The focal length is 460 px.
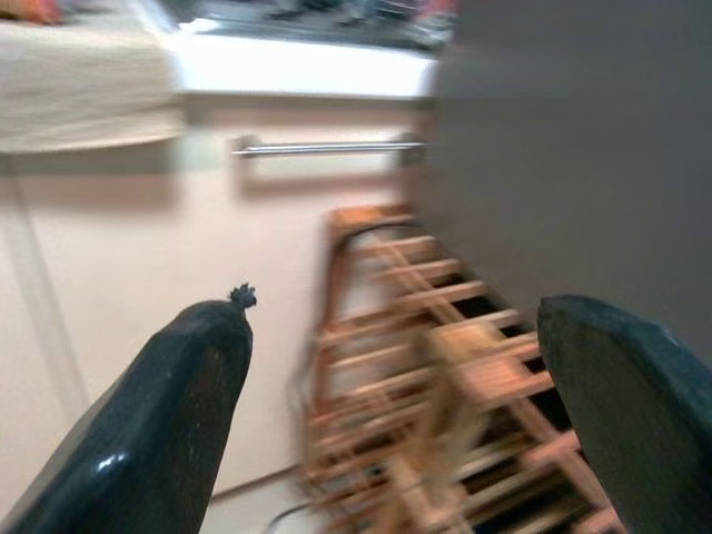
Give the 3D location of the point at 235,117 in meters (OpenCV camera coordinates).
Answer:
(-0.113, -0.139, 0.414)

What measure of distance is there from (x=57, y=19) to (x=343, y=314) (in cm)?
42.2

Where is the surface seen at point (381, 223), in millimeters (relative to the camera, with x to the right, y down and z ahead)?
(25, -51, 511)

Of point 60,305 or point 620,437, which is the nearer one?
point 620,437

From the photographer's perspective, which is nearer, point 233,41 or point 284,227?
point 233,41

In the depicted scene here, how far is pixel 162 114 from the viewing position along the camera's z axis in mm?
367

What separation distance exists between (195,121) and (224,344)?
370mm

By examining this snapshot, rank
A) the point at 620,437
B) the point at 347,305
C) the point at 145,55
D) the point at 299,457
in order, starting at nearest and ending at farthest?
the point at 620,437, the point at 145,55, the point at 347,305, the point at 299,457

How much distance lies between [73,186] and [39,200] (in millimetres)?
30

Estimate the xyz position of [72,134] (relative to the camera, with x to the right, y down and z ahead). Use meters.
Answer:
(-0.219, -0.103, 0.345)

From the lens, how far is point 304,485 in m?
0.86

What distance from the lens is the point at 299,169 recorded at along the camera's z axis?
476 millimetres

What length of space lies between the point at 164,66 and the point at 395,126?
240 millimetres

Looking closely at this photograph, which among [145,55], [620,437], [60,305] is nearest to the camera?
[620,437]

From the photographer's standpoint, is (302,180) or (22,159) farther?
(302,180)

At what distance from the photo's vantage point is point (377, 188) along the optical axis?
53.2 centimetres

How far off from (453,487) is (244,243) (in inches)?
12.85

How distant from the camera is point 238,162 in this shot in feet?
1.45

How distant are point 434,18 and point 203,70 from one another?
247 millimetres

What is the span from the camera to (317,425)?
0.72 metres

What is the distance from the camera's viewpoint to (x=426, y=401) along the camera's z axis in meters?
0.39

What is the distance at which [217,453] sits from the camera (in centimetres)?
8.1

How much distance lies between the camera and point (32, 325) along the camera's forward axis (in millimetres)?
446
